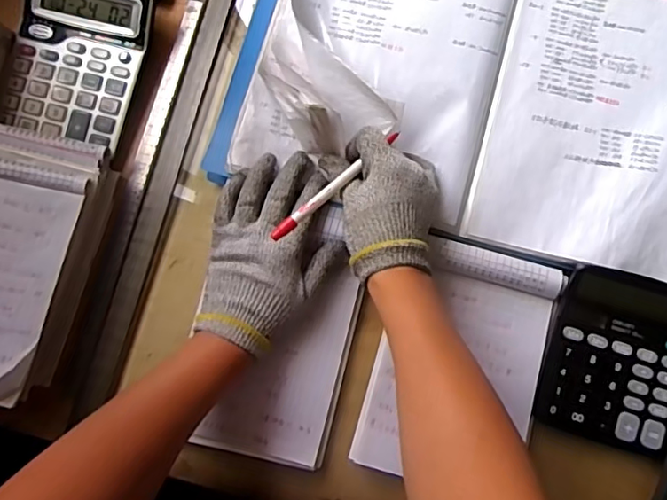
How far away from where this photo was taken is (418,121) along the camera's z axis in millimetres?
493

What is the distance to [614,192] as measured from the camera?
0.470 meters

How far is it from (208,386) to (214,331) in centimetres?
4.9

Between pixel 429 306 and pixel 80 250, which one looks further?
pixel 80 250

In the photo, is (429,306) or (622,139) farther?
(622,139)

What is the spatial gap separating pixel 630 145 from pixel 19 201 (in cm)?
55.1

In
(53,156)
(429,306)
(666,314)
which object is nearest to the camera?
(429,306)

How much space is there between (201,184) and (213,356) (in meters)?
0.176

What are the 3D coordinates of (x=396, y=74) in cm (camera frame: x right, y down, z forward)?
(5.9, -16.4, 49.5)

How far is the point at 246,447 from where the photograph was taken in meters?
0.510

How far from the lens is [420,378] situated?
0.383 metres

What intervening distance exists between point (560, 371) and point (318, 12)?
1.280 ft

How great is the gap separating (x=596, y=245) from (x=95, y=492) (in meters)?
0.412

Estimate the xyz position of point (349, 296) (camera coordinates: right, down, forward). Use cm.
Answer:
(1.6, 4.1, 50.5)

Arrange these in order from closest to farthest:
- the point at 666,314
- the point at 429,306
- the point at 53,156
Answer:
the point at 429,306, the point at 666,314, the point at 53,156

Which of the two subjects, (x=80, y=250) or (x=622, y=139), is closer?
(x=622, y=139)

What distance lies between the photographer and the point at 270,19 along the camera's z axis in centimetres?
51.9

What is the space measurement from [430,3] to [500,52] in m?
0.082

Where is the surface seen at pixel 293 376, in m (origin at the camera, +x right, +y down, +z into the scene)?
(-0.034, 0.110, 0.509)

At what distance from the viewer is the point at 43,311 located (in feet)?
1.663

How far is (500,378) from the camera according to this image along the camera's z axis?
0.482 m

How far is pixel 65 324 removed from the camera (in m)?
0.540

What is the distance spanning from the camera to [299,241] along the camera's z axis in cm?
47.8
